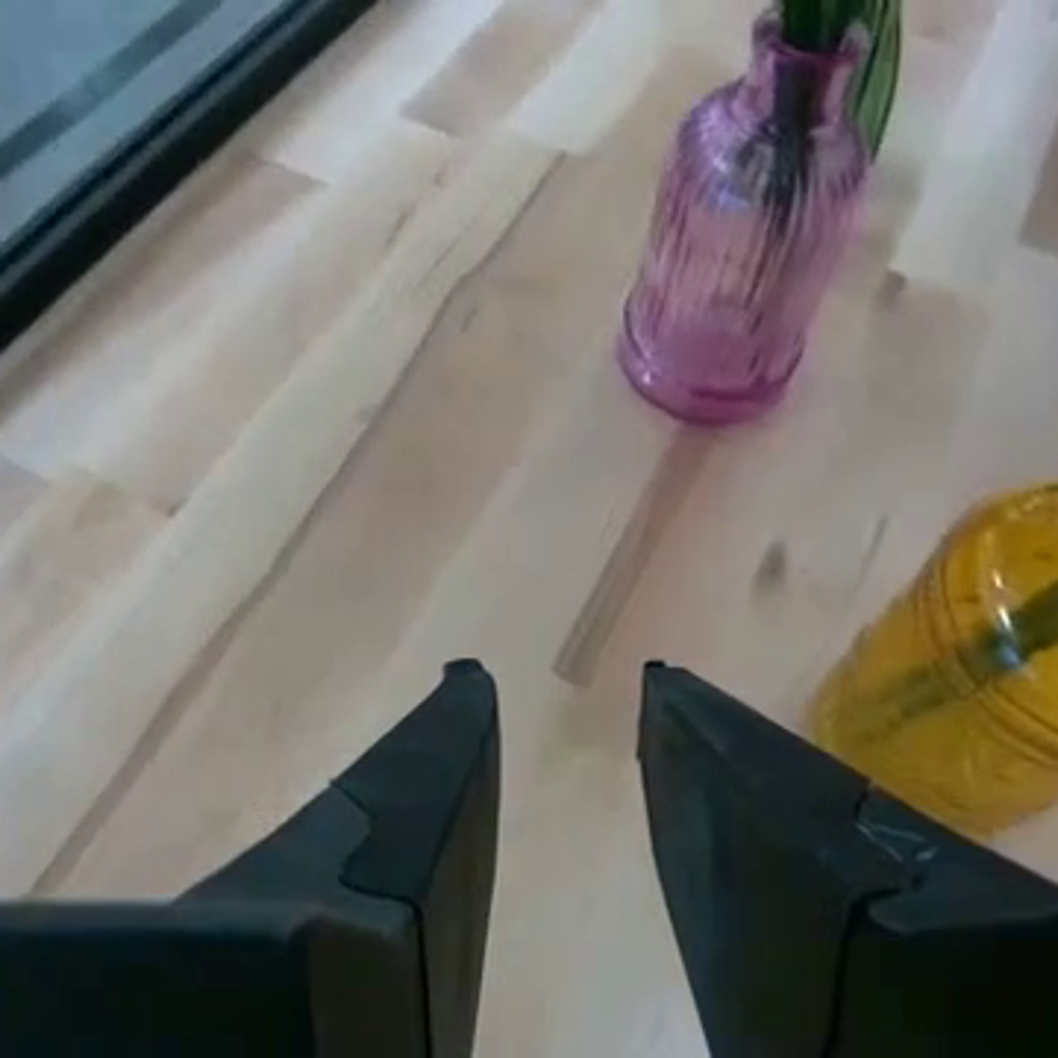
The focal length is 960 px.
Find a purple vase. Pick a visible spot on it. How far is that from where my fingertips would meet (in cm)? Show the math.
Where the fingertips would meet: at (575, 704), depth ≈ 11.0 cm
Purple vase: at (762, 177), depth ≈ 26.5 cm
Ahead = object depth - fingertip depth = 26.5 - 11.0 = 15.5 cm
Right of the fingertips ≈ 6.7 cm
Down from the fingertips ≈ -12.0 cm
Total distance = √(ahead² + right² + down²) = √(15.5² + 6.7² + (-12.0)²) = 20.7 cm
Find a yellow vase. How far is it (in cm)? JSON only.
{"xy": [1030, 677], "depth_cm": 19.7}
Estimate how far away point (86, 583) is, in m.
0.298
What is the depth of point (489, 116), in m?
0.419
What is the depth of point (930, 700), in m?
0.222
